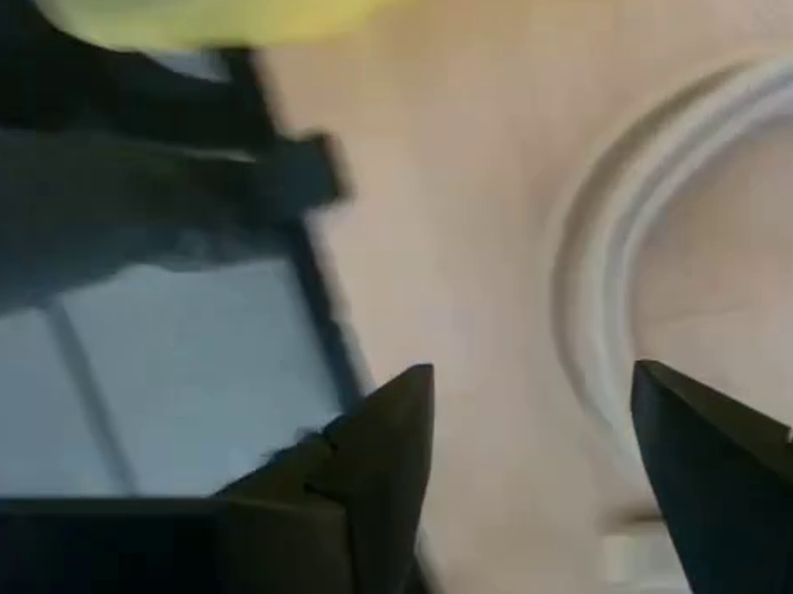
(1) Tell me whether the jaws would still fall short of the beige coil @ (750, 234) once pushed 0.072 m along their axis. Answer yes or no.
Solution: No.
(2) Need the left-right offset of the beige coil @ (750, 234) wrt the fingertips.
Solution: Best guess: 62 mm right.
